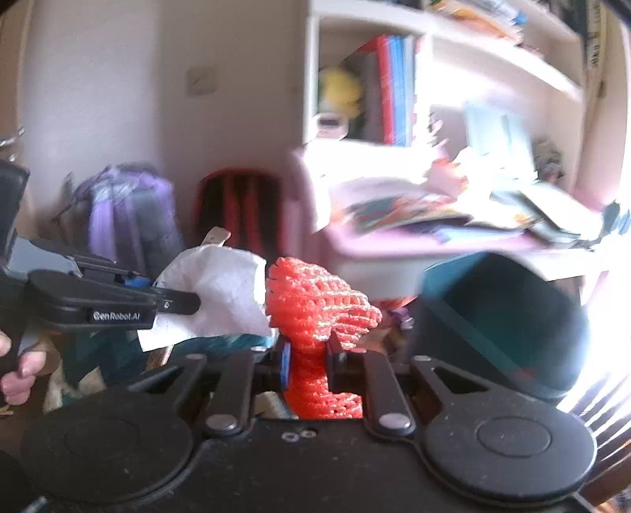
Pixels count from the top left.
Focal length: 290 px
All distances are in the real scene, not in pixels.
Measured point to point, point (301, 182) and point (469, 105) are 0.692 m apart.
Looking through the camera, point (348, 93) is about 0.636 m away.
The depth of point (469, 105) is 0.723 m.
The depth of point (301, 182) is 0.457 m.
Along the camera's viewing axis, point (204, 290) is 0.220 m out.
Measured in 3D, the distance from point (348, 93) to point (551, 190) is 0.716 m.
